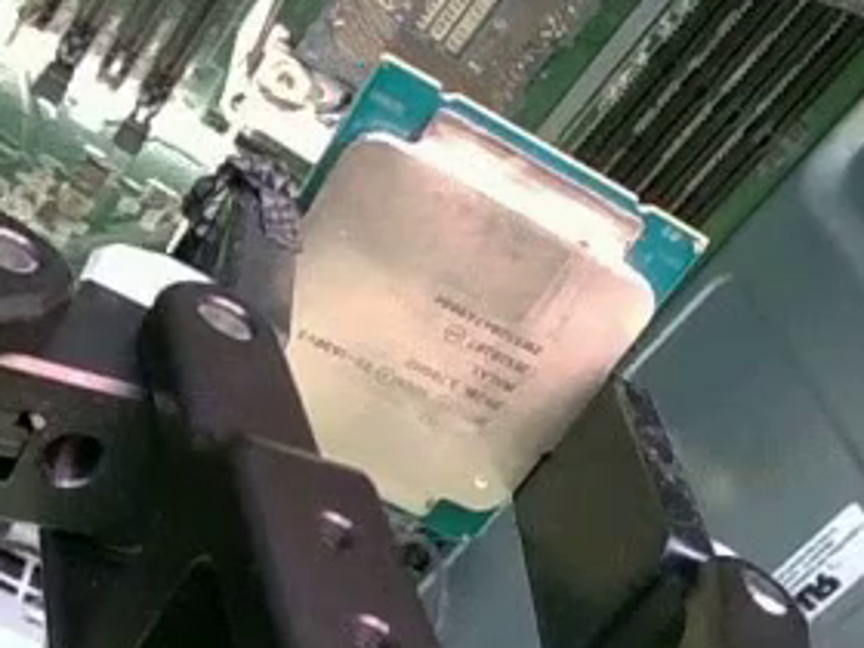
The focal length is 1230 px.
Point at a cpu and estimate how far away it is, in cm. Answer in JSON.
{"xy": [473, 316], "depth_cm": 14.8}
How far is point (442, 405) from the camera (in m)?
0.16
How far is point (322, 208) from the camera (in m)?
0.14
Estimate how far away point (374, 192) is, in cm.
14.0
